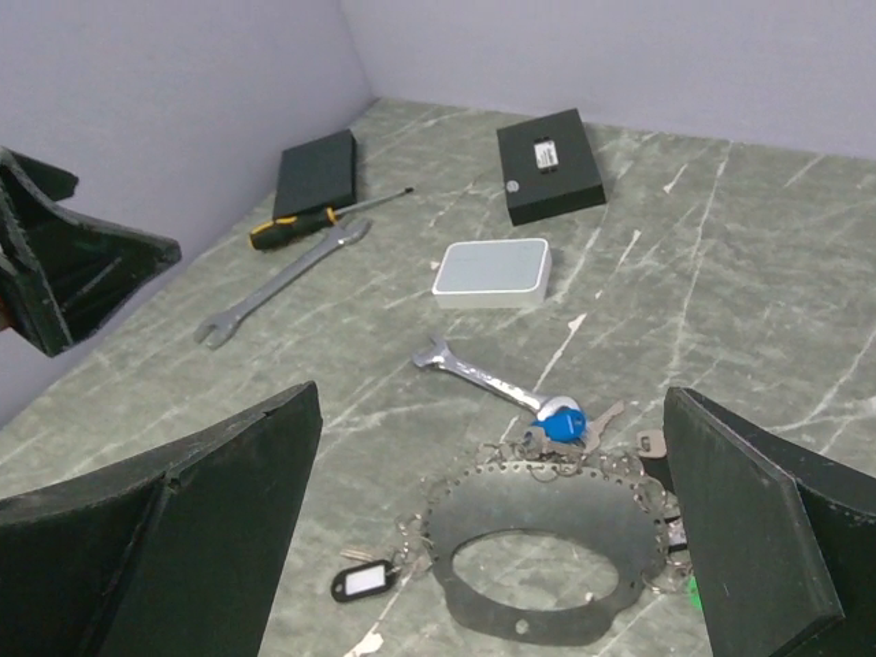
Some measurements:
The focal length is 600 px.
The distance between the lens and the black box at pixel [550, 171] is 63.4 centimeters.
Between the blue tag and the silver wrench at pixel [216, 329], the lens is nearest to the blue tag.
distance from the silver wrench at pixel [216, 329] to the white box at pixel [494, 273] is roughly 31.3 centimeters
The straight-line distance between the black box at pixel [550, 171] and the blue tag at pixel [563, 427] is 30.6 centimeters.
